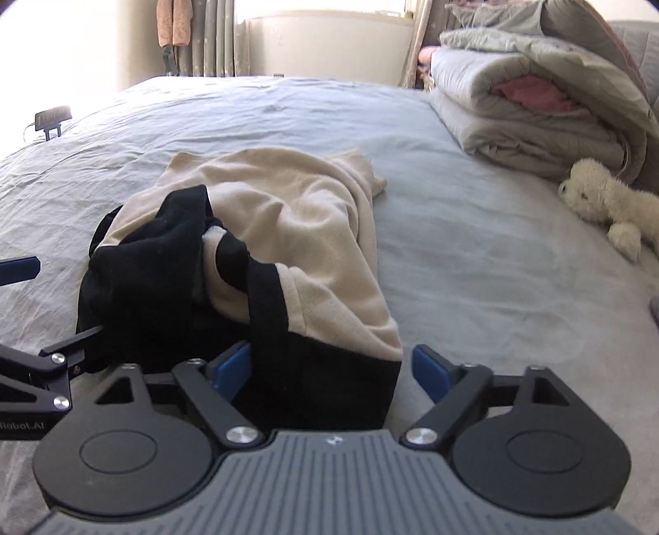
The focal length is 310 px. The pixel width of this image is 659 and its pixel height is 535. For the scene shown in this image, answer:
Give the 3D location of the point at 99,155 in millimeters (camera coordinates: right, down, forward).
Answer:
(-482, -245, 464)

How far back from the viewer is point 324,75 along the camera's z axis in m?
2.04

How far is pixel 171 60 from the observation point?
181.1 cm

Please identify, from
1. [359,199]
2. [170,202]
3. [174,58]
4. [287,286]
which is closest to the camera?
[287,286]

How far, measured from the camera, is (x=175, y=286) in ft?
0.47

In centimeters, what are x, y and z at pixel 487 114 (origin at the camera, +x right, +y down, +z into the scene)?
(31.2, -32.0, 50.0)

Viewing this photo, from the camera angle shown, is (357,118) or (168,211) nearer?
(168,211)

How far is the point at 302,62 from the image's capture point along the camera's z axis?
1.99 meters

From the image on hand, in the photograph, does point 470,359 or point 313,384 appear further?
point 470,359

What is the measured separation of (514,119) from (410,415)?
0.60 m

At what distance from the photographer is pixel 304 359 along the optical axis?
153mm

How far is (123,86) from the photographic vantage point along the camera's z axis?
63.61 inches

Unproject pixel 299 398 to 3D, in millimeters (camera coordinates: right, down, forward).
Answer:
(-17, 65, 148)

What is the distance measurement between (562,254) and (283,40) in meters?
2.48

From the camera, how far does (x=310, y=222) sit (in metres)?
0.24

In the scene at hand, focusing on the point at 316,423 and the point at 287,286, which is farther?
the point at 287,286

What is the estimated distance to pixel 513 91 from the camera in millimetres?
445

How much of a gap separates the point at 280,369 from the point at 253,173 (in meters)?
0.29

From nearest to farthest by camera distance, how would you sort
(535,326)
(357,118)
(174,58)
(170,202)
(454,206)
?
(170,202) → (535,326) → (454,206) → (357,118) → (174,58)

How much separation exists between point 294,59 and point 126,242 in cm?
246.8

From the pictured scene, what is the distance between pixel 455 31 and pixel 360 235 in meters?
0.94

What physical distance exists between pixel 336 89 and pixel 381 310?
105.0cm

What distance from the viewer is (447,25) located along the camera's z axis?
4.972 feet
